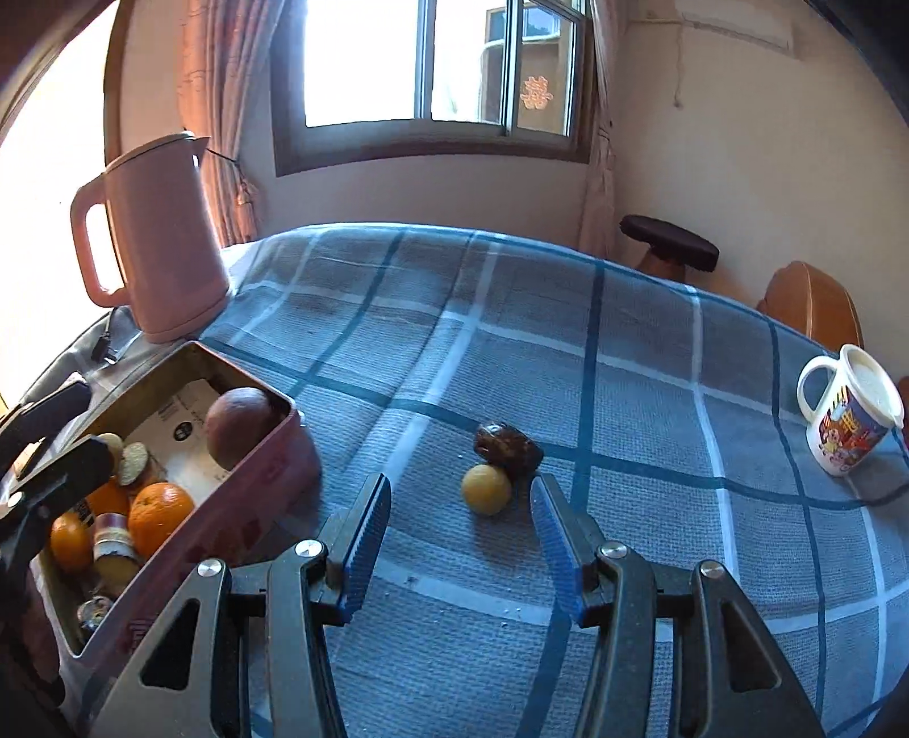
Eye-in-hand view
What's farther from the viewpoint: the round table @ <625, 340> or the small smooth yellow ball-shaped fruit @ <486, 489>? Return JSON.
Answer: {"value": "round table"}
How wide is the small smooth yellow ball-shaped fruit @ <486, 489> from the gripper's point of view (meters)? Return JSON.
Answer: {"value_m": 0.025}
Depth to the wrinkled dark date @ <508, 446>, please. [meters] Return JSON.
Answer: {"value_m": 0.174}
